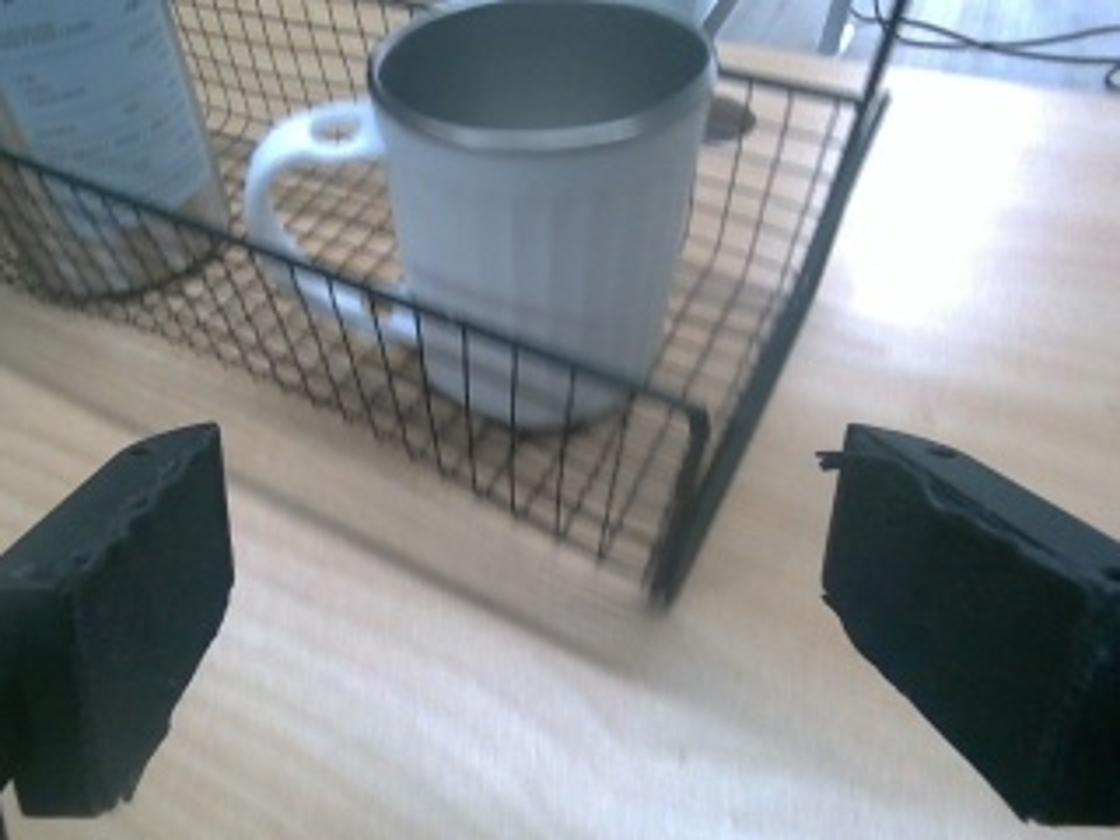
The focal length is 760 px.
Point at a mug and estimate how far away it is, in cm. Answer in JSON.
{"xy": [505, 271], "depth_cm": 19.0}
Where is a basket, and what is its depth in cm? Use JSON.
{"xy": [579, 477], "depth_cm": 23.2}
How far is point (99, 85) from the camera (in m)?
0.244
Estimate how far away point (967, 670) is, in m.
0.073
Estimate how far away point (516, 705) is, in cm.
18.9
